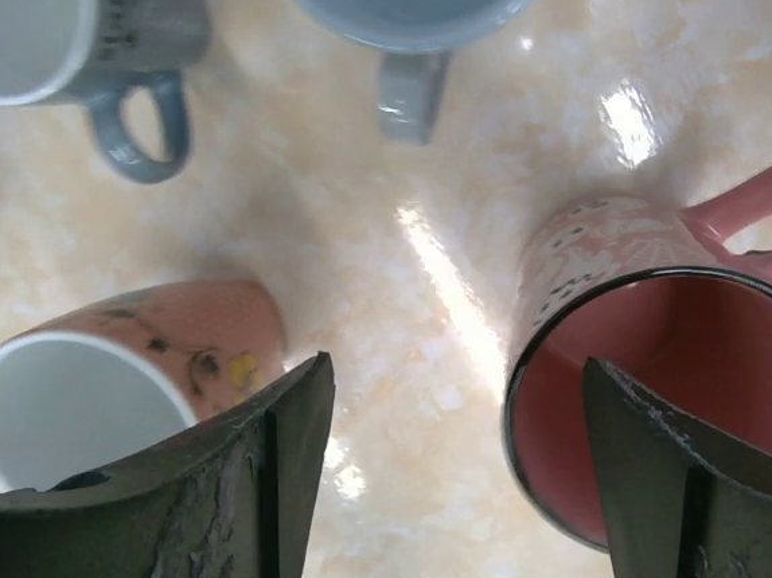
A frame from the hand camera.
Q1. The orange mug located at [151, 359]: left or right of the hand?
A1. left

